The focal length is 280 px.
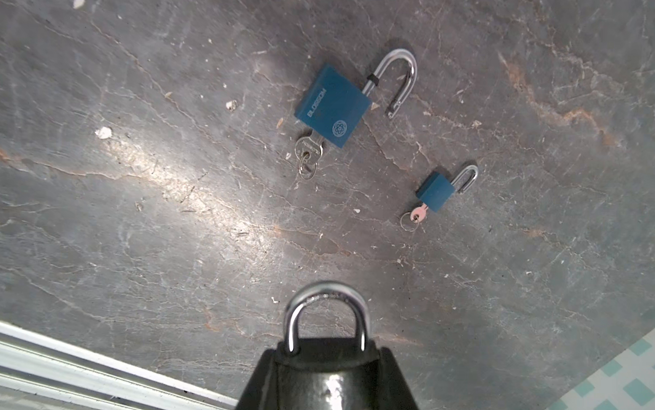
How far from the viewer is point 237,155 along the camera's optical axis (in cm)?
18.6

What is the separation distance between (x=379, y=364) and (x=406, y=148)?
0.539 feet

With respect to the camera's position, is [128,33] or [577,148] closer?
[128,33]

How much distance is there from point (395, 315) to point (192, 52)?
0.28 m

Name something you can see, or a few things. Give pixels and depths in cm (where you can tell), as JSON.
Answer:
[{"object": "grey stone-patterned floor", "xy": [132, 136], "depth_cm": 16.6}, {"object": "large blue square padlock", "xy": [331, 108], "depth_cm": 17.5}, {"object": "steel shackle", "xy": [324, 307]}, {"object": "small blue square padlock", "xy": [436, 191], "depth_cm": 23.1}, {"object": "dark polished metal padlock", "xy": [324, 403], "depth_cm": 8.2}]

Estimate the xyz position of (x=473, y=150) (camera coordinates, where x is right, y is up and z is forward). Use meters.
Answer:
(0.121, 0.042, 0.235)

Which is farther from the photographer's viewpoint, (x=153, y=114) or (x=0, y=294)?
(x=0, y=294)

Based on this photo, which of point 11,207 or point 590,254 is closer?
point 11,207

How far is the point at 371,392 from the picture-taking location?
0.281 ft

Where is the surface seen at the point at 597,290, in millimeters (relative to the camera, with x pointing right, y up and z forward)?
(366, -109, 389)

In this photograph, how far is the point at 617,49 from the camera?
9.02 inches

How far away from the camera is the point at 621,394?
513 mm

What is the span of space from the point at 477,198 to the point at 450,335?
0.17 meters

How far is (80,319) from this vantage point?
0.678ft

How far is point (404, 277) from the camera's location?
0.28 meters

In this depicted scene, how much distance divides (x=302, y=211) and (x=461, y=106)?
0.14 meters

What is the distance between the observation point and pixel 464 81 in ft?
0.68

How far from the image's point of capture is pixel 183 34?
15.1 cm
